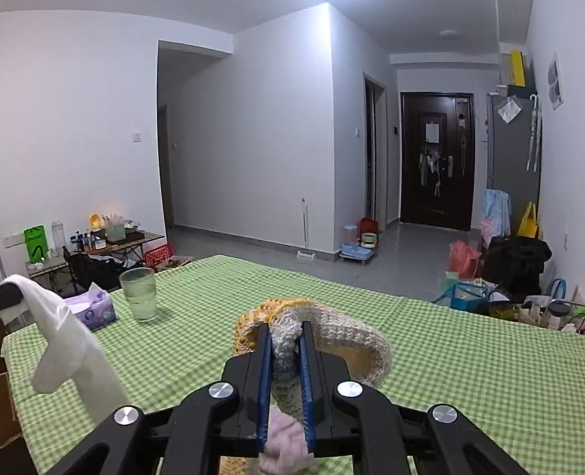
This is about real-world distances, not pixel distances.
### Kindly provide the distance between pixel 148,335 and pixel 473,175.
4.81 m.

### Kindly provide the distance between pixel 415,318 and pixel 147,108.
3.05 m.

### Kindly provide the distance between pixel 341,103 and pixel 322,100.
0.24 m.

